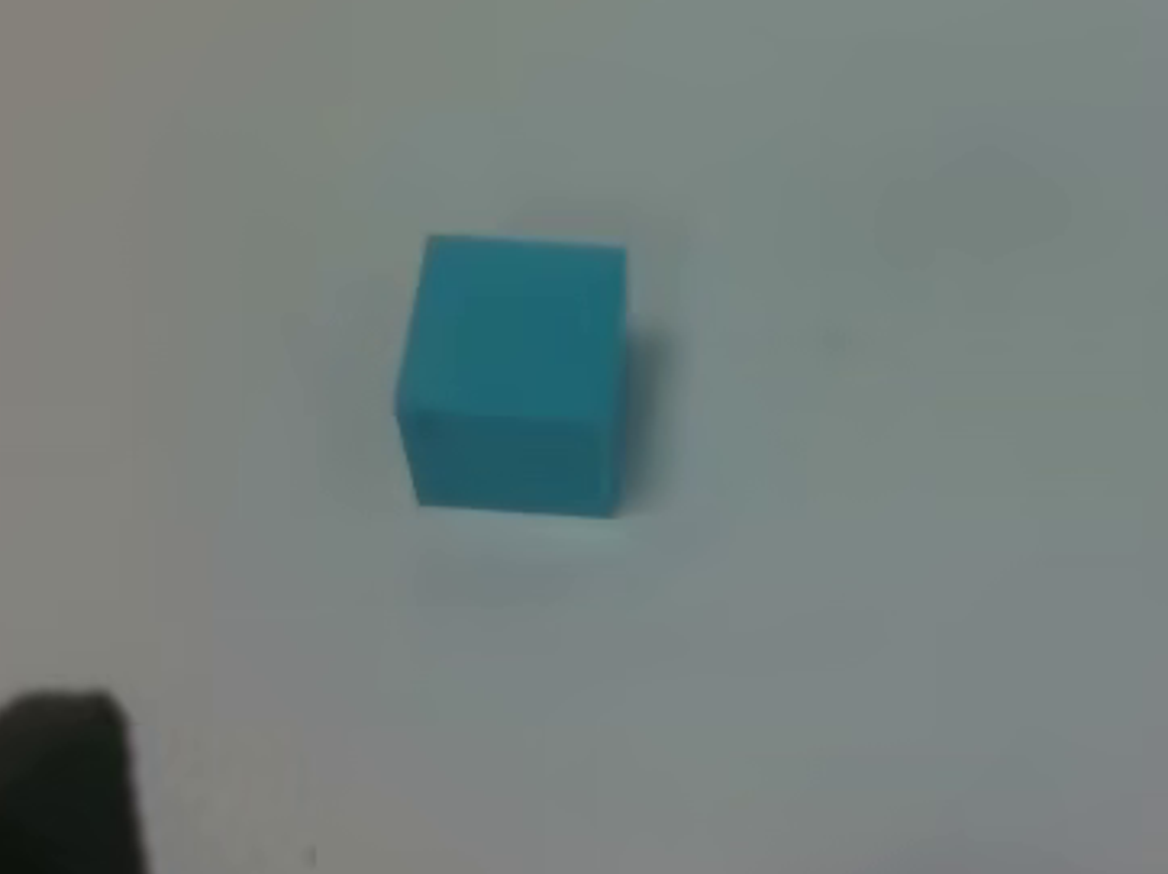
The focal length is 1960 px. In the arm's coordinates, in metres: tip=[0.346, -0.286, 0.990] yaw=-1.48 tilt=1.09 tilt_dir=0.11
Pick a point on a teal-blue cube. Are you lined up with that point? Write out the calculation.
Teal-blue cube: at (511, 398)
Spot straight below the gripper: below the image
Gap right in the image ≈ -0.042 m
Gap up in the image ≈ 0.166 m
Image right, in the arm's axes = (cos(yaw), sin(yaw)) = (cos(-1.48), sin(-1.48)) = (0.091, -0.996)
Image up, in the arm's axes = (-sin(yaw), cos(yaw)) = (0.996, 0.091)
Move = gap right × image right + gap up × image up = -0.042 × (0.091, -0.996) + 0.166 × (0.996, 0.091) = (0.162, 0.057) m
Target = tip + move = (0.346, -0.286) + (0.162, 0.057) = (0.508, -0.229) m
Distance to move = √(0.162² + 0.057²) = 0.172 m
Lined up (within 0.02 m)? 0.172 ≥ 0.02, so no
